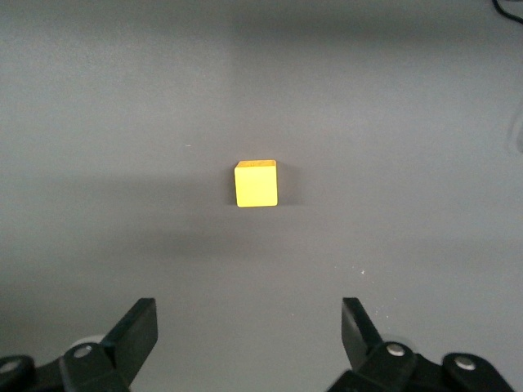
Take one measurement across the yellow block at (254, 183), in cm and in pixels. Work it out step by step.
True size ≈ 5.0 cm
Edges: (236, 184), (276, 182)
Apparent size = sqrt((276 - 236)^2 + (184 - 182)^2) = 40 px
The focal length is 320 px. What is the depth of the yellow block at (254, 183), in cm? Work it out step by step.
Distance from the camera = focal length * true size / apparent size = 320 * 5.0 / 40 = 40.0 cm
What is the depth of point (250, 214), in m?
0.450
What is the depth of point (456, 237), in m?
0.450
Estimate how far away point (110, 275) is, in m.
0.483
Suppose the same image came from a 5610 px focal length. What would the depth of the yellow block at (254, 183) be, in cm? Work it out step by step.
Distance from the camera = focal length * true size / apparent size = 5610 * 5.0 / 40 = 701.2 cm
